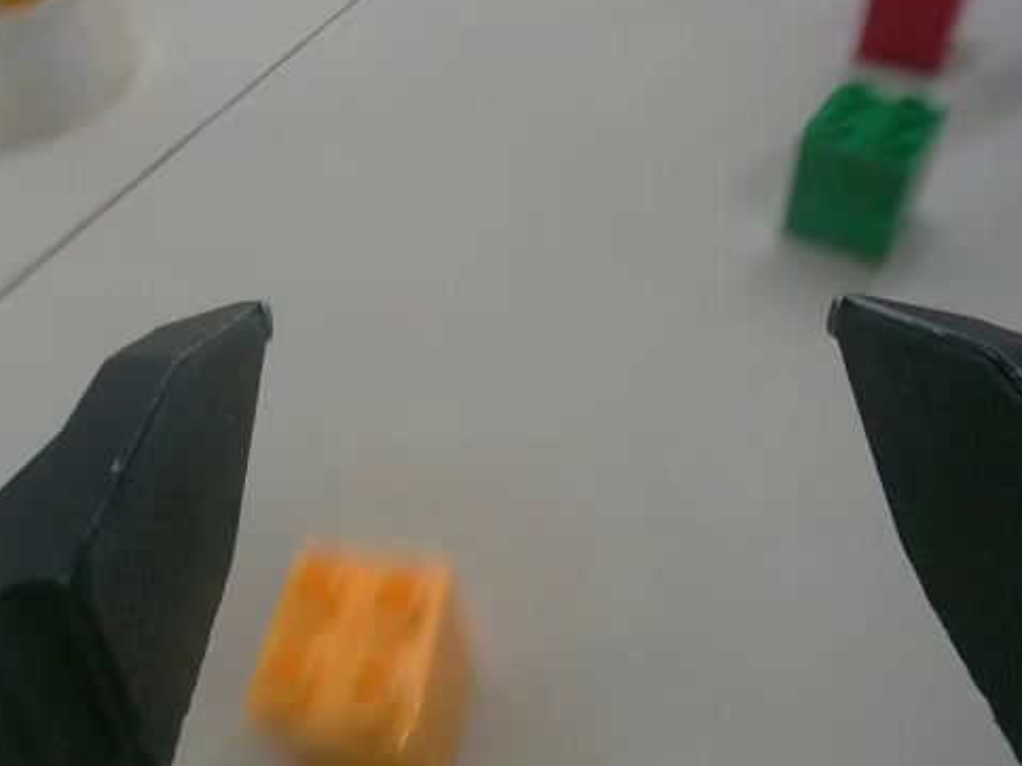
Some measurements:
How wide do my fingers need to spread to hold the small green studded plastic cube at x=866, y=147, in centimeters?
3.2 cm
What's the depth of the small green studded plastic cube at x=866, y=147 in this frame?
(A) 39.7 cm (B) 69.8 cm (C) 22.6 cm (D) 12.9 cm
C
